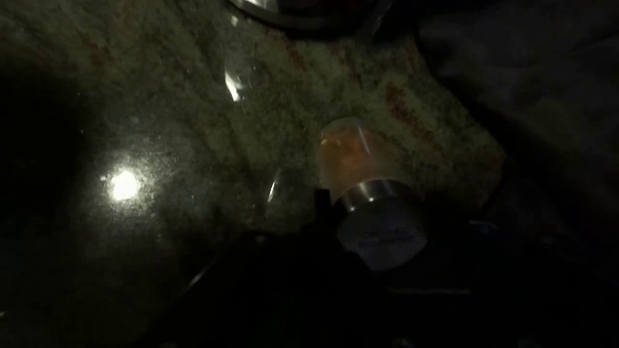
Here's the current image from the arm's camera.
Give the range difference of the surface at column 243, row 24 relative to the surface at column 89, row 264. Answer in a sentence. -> The surface at column 243, row 24 is more remote from the camera than the surface at column 89, row 264 by 46 mm.
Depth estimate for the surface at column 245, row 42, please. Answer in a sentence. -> The surface at column 245, row 42 sits 299 mm from the camera.
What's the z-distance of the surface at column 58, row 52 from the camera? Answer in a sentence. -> The depth of the surface at column 58, row 52 is 262 mm.
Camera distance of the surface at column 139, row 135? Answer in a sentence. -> The camera's distance to the surface at column 139, row 135 comes out to 271 mm.
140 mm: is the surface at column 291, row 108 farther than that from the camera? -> yes
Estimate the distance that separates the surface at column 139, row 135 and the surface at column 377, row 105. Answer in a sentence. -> The distance of the surface at column 139, row 135 from the surface at column 377, row 105 is about 203 mm.
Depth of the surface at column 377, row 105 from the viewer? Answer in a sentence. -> The surface at column 377, row 105 has a depth from the camera of 326 mm.
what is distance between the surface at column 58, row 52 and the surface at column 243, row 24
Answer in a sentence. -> The segment joining the surface at column 58, row 52 and the surface at column 243, row 24 has a length of 139 mm.
